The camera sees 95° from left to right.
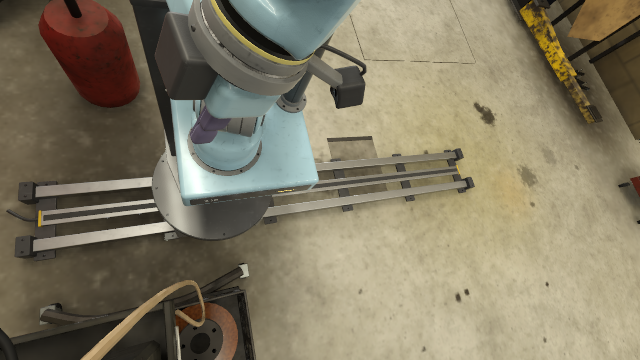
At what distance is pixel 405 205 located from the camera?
1.692 meters

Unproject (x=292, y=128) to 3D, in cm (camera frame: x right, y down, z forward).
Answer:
(-7.2, -13.5, 76.9)

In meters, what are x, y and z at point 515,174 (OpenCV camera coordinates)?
(1.414, -0.040, 2.119)

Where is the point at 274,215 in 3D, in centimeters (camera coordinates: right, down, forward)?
(-21.2, 16.6, 136.7)

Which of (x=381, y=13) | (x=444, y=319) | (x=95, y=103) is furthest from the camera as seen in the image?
(x=381, y=13)

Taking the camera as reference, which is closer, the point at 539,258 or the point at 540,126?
the point at 539,258

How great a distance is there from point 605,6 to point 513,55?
89.7 centimetres

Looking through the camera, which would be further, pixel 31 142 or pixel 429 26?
pixel 429 26

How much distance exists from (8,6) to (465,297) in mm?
2636

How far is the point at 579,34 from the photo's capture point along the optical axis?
2804 millimetres

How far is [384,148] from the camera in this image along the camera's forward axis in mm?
1779

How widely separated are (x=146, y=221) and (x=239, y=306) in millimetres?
528

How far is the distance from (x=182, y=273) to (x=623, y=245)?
312.3cm

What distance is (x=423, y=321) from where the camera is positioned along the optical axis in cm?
149.1

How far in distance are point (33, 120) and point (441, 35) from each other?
2.624m

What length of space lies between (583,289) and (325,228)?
6.154 ft

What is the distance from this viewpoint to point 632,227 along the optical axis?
2.406 meters

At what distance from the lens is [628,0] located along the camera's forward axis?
97.57 inches

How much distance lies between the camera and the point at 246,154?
61.5cm

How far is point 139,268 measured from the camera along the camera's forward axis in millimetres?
1150

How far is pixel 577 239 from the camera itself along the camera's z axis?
211.7 centimetres

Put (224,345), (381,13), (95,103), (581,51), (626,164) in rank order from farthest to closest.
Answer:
(581,51), (626,164), (381,13), (95,103), (224,345)
